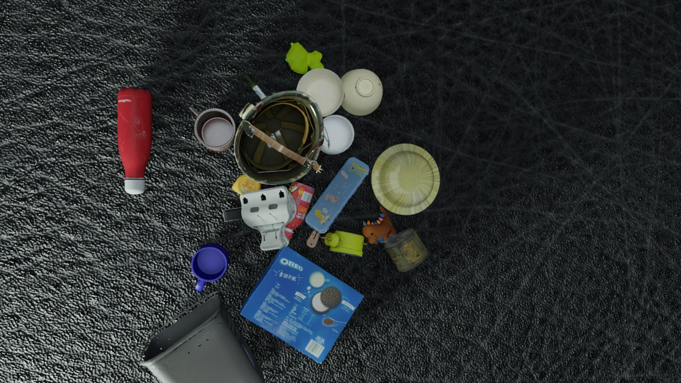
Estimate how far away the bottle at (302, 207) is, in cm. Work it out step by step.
Opposite edges: (304, 184), (287, 239)
Physical size ≈ 13.9 cm
Size in pixels = √((304 − 287)² + (239 − 184)²) = 58 px
Focal length ≈ 490 px
Distance = focal length × physical size / size in pixels = 490 × 13.9 / 58 = 117.4 cm
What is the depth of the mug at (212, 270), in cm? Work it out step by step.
Opposite edges: (202, 246), (201, 291)
Physical size ≈ 10.5 cm
Size in pixels = √((202 − 201)² + (291 − 246)²) = 45 px
Distance = focal length × physical size / size in pixels = 490 × 10.5 / 45 = 114.3 cm
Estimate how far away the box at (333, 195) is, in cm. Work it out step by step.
Opposite edges: (361, 161), (312, 229)
Physical size ≈ 20.6 cm
Size in pixels = √((361 − 312)² + (229 − 161)²) = 84 px
Distance = focal length × physical size / size in pixels = 490 × 20.6 / 84 = 120.2 cm
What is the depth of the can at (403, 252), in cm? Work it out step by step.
Opposite edges: (396, 234), (417, 266)
Physical size ≈ 9.5 cm
Size in pixels = √((417 − 396)² + (266 − 234)²) = 38 px
Distance = focal length × physical size / size in pixels = 490 × 9.5 / 38 = 122.5 cm
